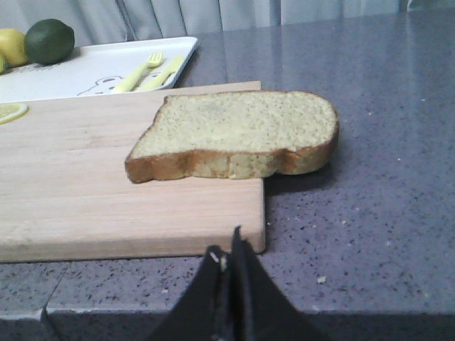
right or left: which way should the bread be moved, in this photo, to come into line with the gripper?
Left
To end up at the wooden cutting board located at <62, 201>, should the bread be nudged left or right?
Left
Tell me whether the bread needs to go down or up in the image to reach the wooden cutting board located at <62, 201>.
Down
